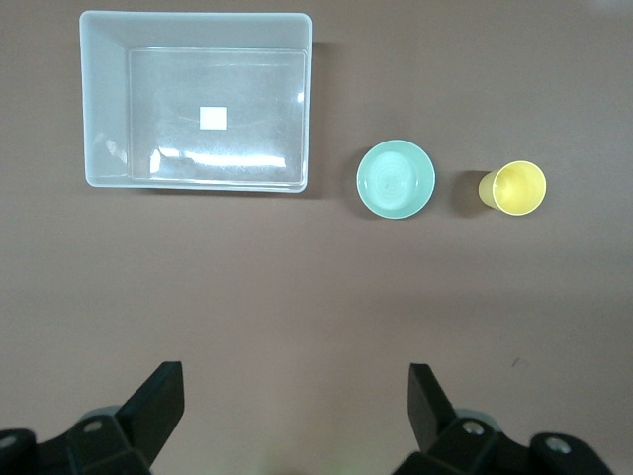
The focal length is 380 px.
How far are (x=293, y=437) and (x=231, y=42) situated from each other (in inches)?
26.94

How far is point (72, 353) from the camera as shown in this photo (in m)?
0.688

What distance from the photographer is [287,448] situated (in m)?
0.696

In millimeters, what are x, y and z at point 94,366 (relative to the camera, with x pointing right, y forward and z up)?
(-409, 690, -227)

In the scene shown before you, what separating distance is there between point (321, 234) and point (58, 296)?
48.2cm

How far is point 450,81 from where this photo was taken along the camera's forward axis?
0.612 metres

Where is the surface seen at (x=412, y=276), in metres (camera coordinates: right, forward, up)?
(0.158, 0.651, -0.059)

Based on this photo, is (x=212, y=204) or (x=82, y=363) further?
(x=82, y=363)

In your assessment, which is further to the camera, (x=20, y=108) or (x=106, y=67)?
(x=20, y=108)

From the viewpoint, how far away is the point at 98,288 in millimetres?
672

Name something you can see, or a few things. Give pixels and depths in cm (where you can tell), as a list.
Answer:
- yellow cup [517, 187]: 59.2 cm
- mint-green bowl [397, 179]: 63.2 cm
- clear box [104, 98]

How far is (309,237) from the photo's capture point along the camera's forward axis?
0.649m

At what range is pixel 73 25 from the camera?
621mm

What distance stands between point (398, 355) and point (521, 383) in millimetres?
223

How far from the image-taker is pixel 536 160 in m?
0.622

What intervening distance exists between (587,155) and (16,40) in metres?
0.954

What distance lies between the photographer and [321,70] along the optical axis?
0.616 meters
